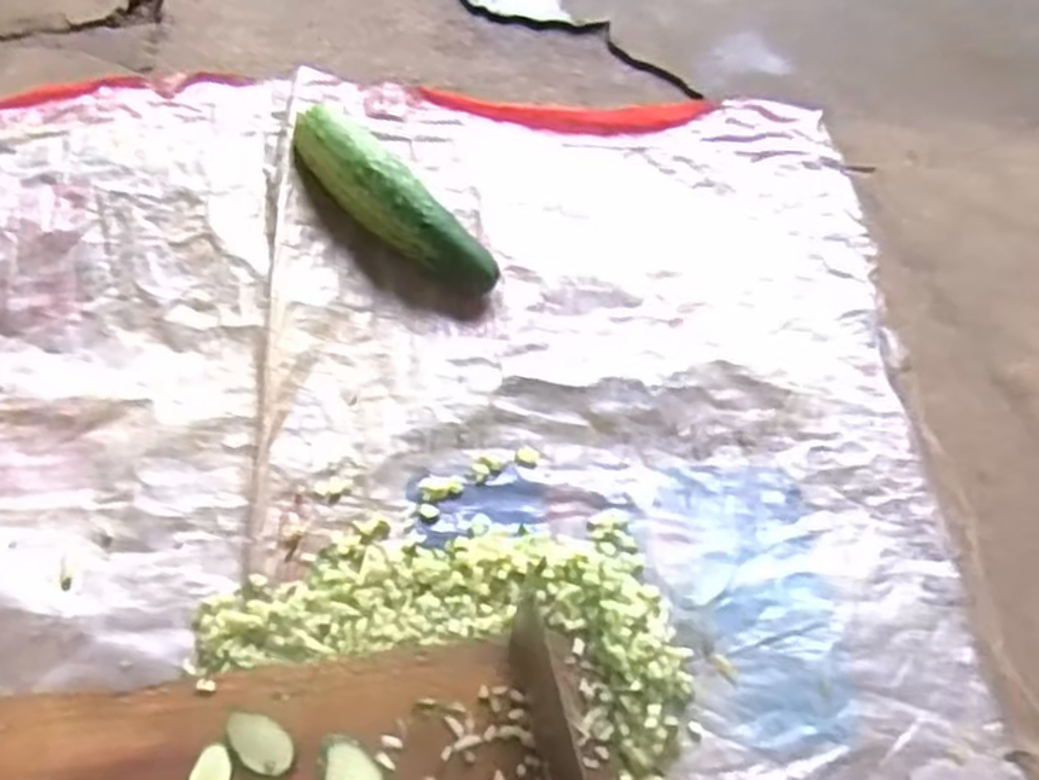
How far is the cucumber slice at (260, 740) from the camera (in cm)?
64.4
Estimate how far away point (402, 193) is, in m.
0.85
